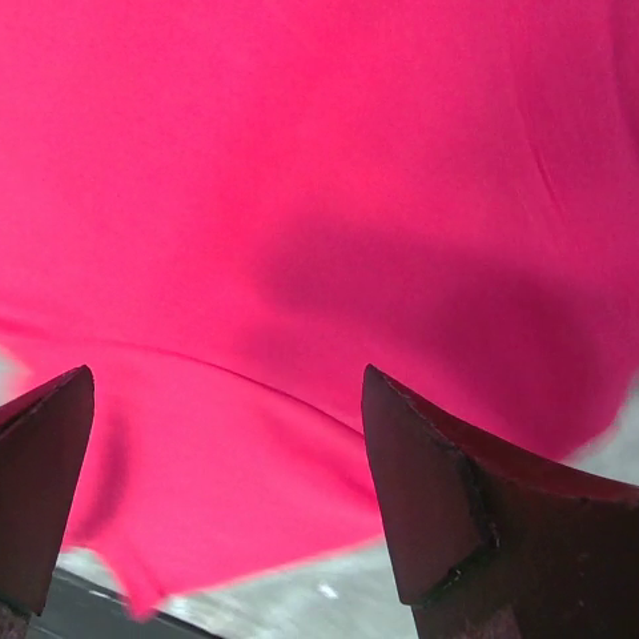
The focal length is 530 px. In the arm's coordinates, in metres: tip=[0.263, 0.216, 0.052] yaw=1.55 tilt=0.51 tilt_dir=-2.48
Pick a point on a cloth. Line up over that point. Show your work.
Cloth: at (230, 205)
Going straight down, the gripper lands at: (272, 312)
Offset right in the picture ≈ -0.015 m
Offset up in the picture ≈ 0.038 m
Picture right, in the arm's axes = (cos(yaw), sin(yaw)) = (cos(1.55), sin(1.55)) = (0.021, 1.000)
Picture up, in the arm's axes = (-sin(yaw), cos(yaw)) = (-1.000, 0.021)
Move = offset right × picture right + offset up × picture up = -0.015 × (0.021, 1.000) + 0.038 × (-1.000, 0.021) = (-0.038, -0.014) m
New position = tip + move = (0.263, 0.216) + (-0.038, -0.014) = (0.225, 0.202) m
Distance to move = √((-0.038)² + (-0.014)²) = 0.040 m
Lined up to begin with (within 0.02 m)? 0.040 ≥ 0.02, so no
